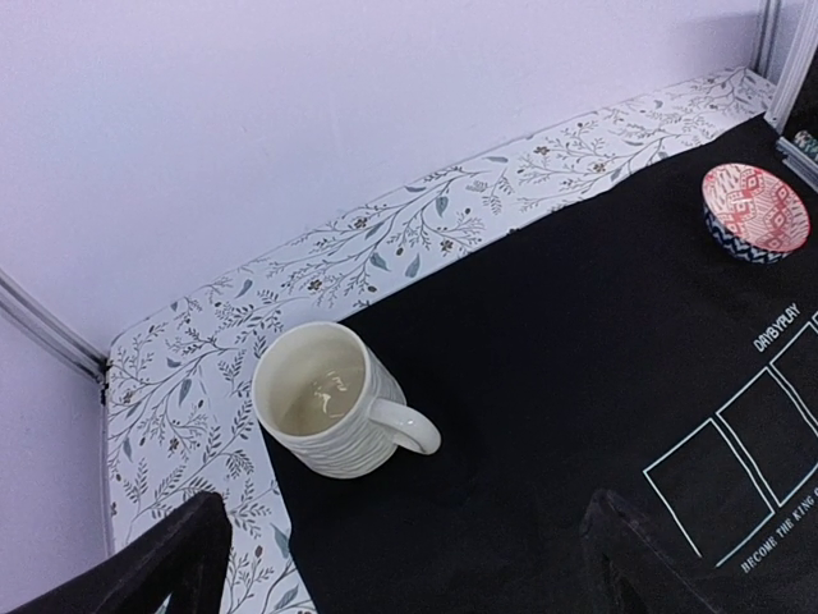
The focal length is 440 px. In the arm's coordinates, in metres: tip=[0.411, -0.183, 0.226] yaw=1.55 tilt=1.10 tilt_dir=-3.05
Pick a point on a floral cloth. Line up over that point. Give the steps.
Floral cloth: pixel (183, 429)
Where the gripper would land: (476, 559)
Error right in the image ≈ -0.278 m
Error up in the image ≈ 0.114 m
Image right, in the arm's axes = (cos(yaw), sin(yaw)) = (cos(1.55), sin(1.55)) = (0.021, 1.000)
Image up, in the arm's axes = (-sin(yaw), cos(yaw)) = (-1.000, 0.021)
Move = error right * image right + error up * image up = -0.278 * (0.021, 1.000) + 0.114 * (-1.000, 0.021) = (-0.120, -0.276) m
Goal = tip + move = (0.411, -0.183) + (-0.120, -0.276) = (0.291, -0.459) m
Length of the move = sqrt((-0.120)^2 + (-0.276)^2) = 0.301 m
Lined up before moving (within 0.02 m)? 0.301 >= 0.02, so no
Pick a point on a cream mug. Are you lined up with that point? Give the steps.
Cream mug: pixel (330, 403)
Where the gripper would land: (476, 559)
Error right in the image ≈ -0.108 m
Error up in the image ≈ 0.125 m
Image right, in the arm's axes = (cos(yaw), sin(yaw)) = (cos(1.55), sin(1.55)) = (0.021, 1.000)
Image up, in the arm's axes = (-sin(yaw), cos(yaw)) = (-1.000, 0.021)
Move = error right * image right + error up * image up = -0.108 * (0.021, 1.000) + 0.125 * (-1.000, 0.021) = (-0.127, -0.105) m
Goal = tip + move = (0.411, -0.183) + (-0.127, -0.105) = (0.284, -0.288) m
Length of the move = sqrt((-0.127)^2 + (-0.105)^2) = 0.165 m
Lined up (within 0.02 m)? 0.165 >= 0.02, so no
